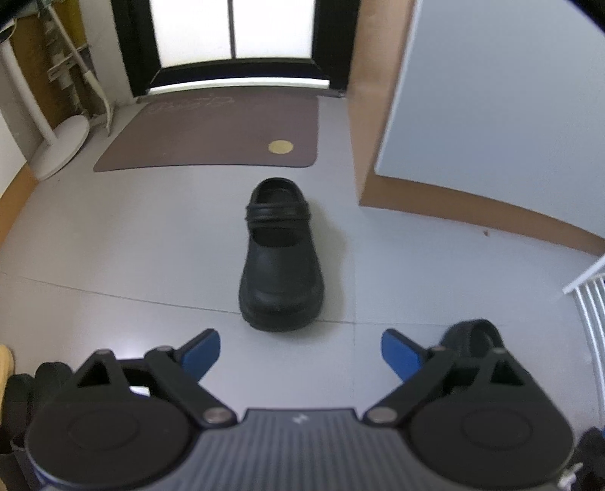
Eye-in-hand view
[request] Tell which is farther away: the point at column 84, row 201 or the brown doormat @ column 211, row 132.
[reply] the brown doormat @ column 211, row 132
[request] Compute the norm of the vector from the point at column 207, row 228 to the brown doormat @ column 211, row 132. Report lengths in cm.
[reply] 31.0cm
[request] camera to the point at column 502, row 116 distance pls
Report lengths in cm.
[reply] 25.6cm
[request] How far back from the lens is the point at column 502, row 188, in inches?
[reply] 14.2in
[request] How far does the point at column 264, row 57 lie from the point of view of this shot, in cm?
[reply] 66.8cm
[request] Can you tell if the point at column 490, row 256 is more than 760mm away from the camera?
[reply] nope
